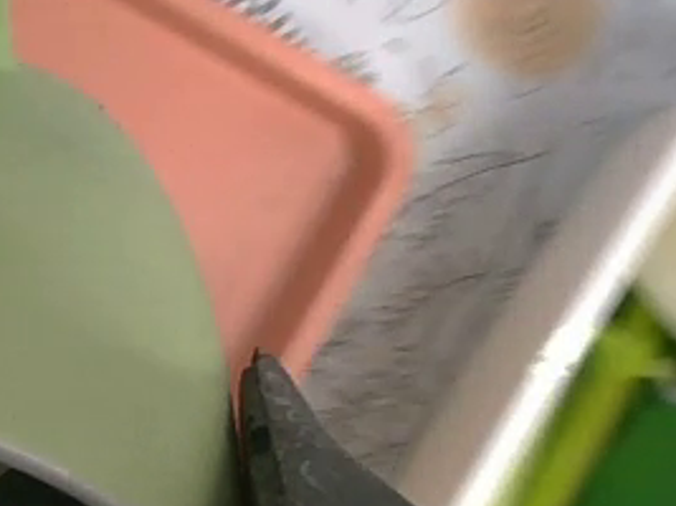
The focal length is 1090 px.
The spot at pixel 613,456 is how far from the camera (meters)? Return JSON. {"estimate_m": 0.31}
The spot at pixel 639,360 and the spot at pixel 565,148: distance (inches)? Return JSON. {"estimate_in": 3}
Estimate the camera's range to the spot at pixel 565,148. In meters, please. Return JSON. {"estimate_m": 0.35}
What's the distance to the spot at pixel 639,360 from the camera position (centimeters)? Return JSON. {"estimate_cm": 33}
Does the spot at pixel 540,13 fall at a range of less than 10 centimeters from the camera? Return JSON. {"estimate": false}
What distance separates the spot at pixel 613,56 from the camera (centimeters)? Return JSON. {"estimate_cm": 35}
